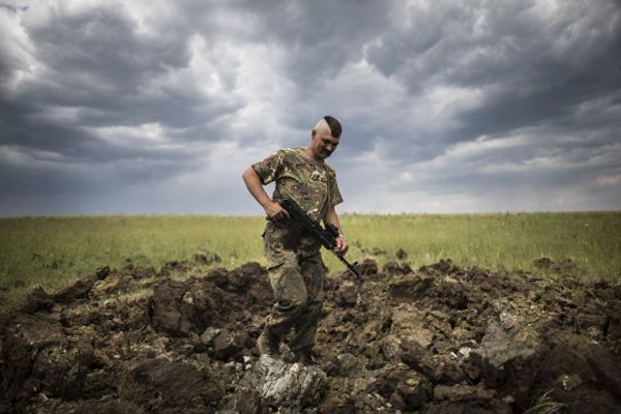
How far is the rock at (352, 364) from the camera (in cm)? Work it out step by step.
Edge pixels: (338, 366), (364, 366)
True span ≈ 27.6 cm
Apparent span = 364 − 338 = 26 px
Focal length ≈ 410 px
Distance from the camera = focal length × true span / apparent span = 410 × 27.6 / 26 = 435.2 cm
